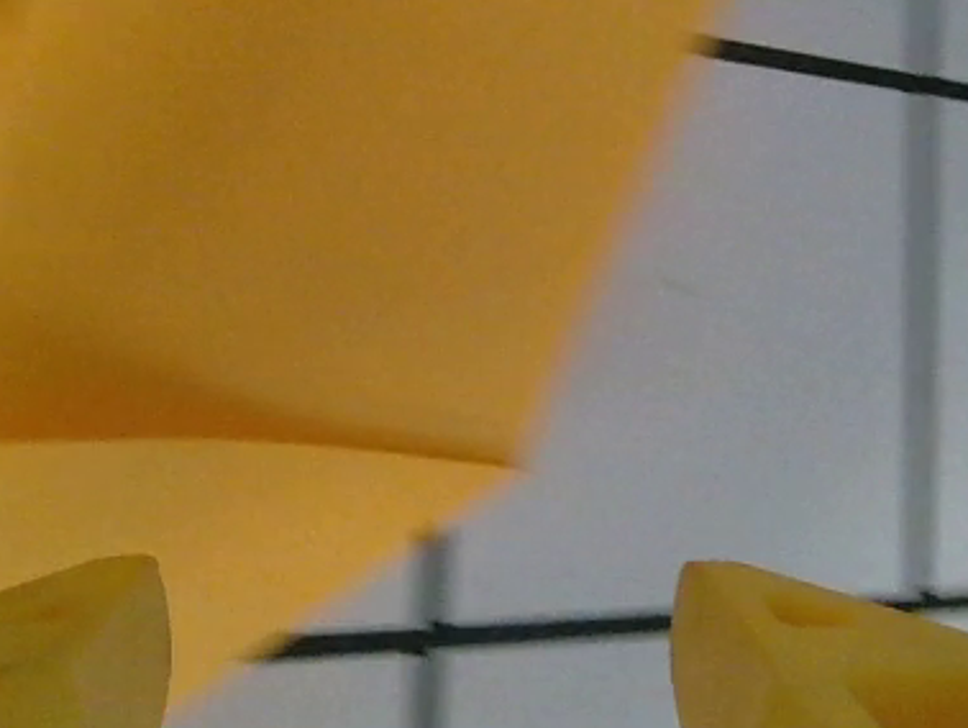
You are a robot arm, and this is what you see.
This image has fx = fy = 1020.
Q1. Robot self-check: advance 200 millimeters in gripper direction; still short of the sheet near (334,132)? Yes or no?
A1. No.

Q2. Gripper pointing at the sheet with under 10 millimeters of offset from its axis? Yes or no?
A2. No.

